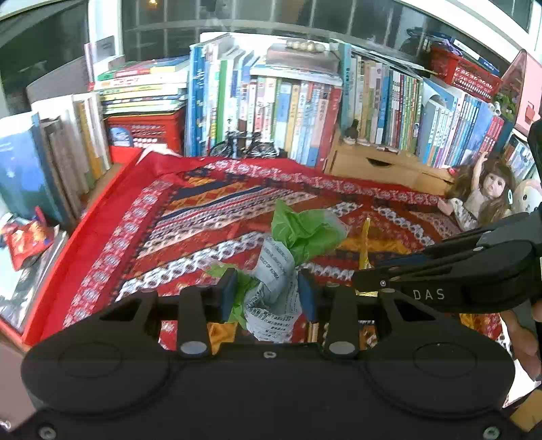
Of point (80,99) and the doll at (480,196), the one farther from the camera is the doll at (480,196).
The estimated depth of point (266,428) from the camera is 3.5 cm.
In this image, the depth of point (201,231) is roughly 45.1 cm.
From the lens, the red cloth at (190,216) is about 47.8 cm away.
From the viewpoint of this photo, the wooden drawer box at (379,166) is 58.7 cm away.
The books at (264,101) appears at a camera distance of 54.3 cm.
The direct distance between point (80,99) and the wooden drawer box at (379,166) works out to 75.0 cm.
